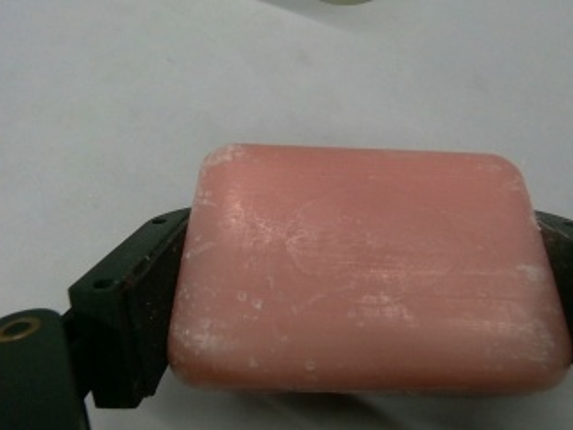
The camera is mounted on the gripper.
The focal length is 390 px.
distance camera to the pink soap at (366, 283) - 7.0cm
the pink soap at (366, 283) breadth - 4.8cm
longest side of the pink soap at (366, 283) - 7.0cm
